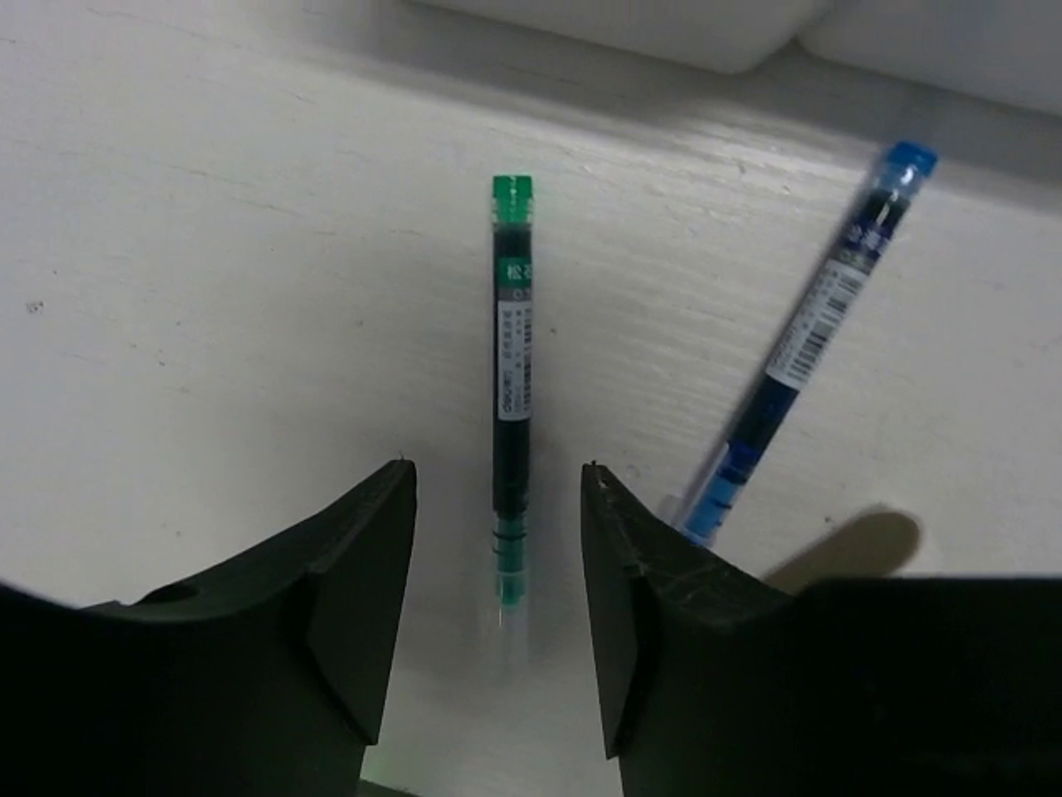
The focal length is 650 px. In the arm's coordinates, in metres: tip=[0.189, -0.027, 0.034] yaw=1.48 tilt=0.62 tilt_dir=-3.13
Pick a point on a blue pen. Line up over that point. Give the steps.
Blue pen: pixel (908, 165)
Going straight down, the gripper lands at: (503, 450)
Offset right in the picture ≈ 0.089 m
Offset up in the picture ≈ 0.069 m
Picture right, in the arm's axes = (cos(yaw), sin(yaw)) = (cos(1.48), sin(1.48)) = (0.091, 0.996)
Picture up, in the arm's axes = (-sin(yaw), cos(yaw)) = (-0.996, 0.091)
Move = offset right × picture right + offset up × picture up = 0.089 × (0.091, 0.996) + 0.069 × (-0.996, 0.091) = (-0.061, 0.095) m
Goal = tip + move = (0.189, -0.027) + (-0.061, 0.095) = (0.128, 0.068) m
Distance to move = √((-0.061)² + 0.095²) = 0.113 m
Lined up before the move (within 0.02 m)? 0.113 ≥ 0.02, so no
